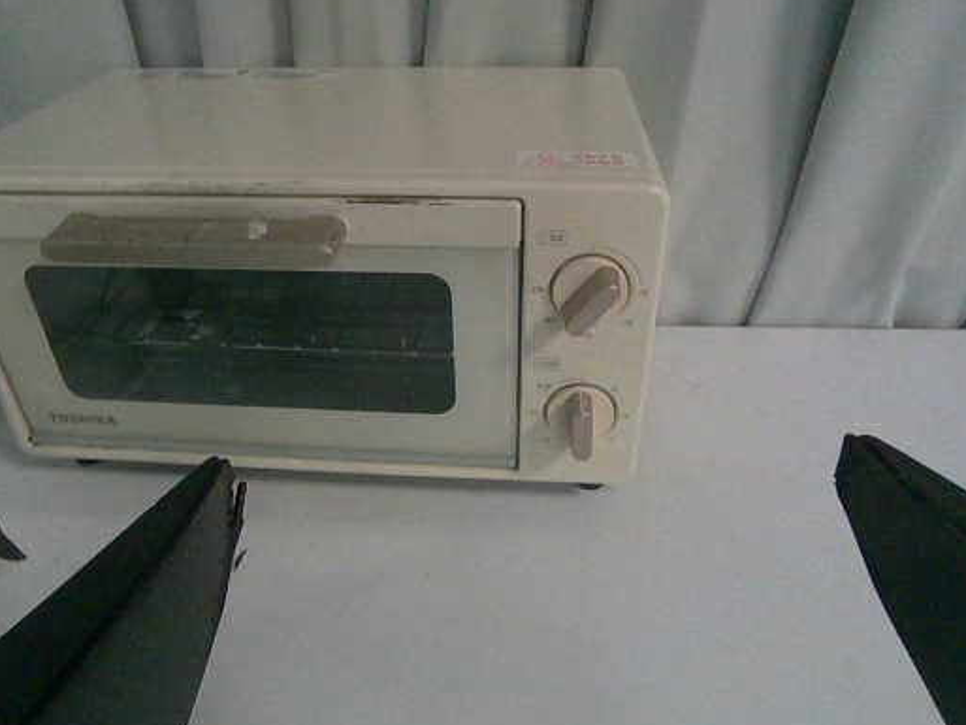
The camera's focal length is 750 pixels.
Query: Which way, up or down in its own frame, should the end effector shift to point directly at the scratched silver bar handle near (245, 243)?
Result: In the gripper's frame, pointing straight at the scratched silver bar handle near (245, 243) requires the gripper to move down.
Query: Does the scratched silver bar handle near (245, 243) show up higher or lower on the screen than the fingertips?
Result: In the shot, the scratched silver bar handle near (245, 243) appears higher than the fingertips.
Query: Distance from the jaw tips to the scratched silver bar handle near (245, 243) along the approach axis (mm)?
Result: The scratched silver bar handle near (245, 243) is 217 mm ahead.
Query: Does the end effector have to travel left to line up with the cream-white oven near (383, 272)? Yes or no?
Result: Yes
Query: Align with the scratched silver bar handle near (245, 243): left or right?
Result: Confirmed: left.
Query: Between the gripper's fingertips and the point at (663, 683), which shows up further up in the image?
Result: In the image, the gripper's fingertips appear further up.
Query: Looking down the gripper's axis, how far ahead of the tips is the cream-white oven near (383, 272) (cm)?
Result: Still 24.1 cm.
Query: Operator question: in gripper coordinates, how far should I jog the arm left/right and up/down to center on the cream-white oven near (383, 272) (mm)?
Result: The sideways and vertical offset from the gripper's axis to the cream-white oven near (383, 272) is 38 mm to the left and 101 mm down.
